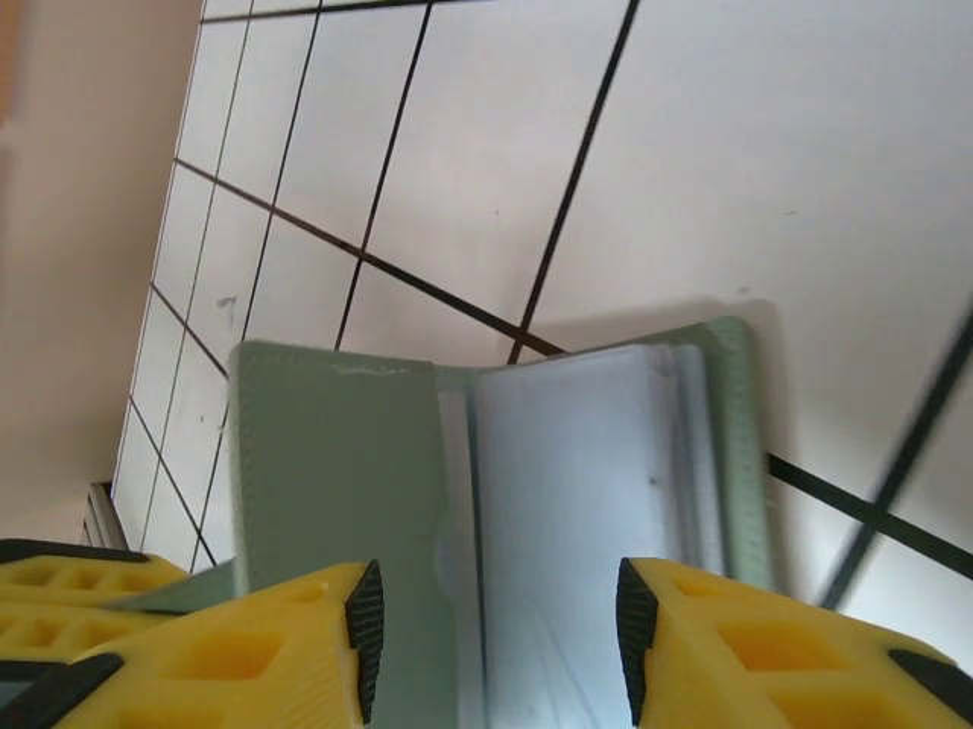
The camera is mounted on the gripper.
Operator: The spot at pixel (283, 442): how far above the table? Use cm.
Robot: 7.0
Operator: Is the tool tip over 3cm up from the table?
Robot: Yes.
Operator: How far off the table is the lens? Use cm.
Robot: 13.0
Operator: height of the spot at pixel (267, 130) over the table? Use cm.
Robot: 0.0
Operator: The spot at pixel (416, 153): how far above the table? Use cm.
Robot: 0.0
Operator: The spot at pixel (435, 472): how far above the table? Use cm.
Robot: 2.4
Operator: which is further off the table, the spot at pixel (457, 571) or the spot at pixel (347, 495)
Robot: spot at pixel (347, 495)
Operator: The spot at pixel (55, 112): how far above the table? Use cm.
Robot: 6.9
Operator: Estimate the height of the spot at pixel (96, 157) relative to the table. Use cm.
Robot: 3.9
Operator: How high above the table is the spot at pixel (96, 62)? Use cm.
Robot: 4.8
